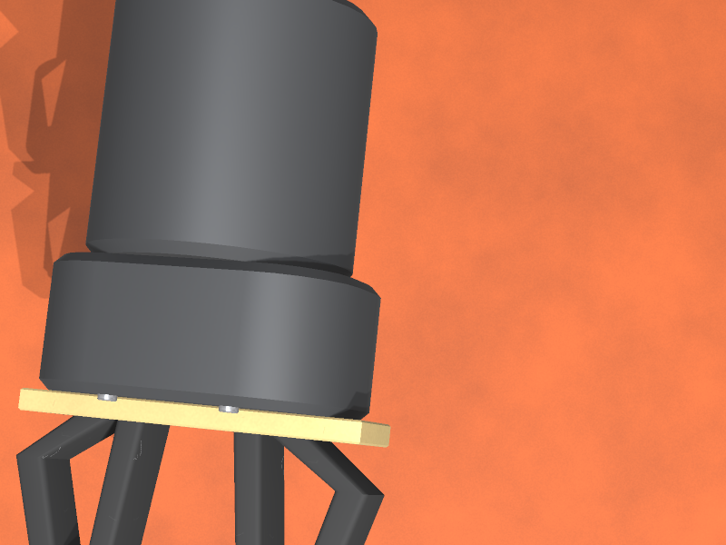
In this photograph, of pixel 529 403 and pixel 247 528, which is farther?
pixel 529 403

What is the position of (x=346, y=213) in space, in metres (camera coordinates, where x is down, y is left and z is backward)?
(-0.015, 0.004, -0.400)

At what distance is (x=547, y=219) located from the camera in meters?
0.736

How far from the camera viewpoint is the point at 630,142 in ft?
2.436

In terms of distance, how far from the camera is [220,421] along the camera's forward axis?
1.290ft

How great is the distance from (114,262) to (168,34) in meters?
0.059

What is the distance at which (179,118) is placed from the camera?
382mm

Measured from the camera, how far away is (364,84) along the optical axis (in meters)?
0.406

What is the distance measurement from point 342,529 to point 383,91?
38.8cm

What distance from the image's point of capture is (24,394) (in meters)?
0.413

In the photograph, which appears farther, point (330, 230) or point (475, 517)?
point (475, 517)

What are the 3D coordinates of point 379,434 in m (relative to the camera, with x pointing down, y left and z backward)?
(0.042, -0.004, -0.395)

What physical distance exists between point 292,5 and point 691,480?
41.2cm

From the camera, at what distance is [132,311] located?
38.6cm

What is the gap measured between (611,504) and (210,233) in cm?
39.3

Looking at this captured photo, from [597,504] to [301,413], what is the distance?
1.216 feet

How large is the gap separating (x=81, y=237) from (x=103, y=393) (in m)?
0.346

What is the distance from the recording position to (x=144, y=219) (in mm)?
382

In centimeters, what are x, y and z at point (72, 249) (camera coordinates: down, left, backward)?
(-1.1, 13.7, -72.3)

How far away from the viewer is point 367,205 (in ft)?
2.403
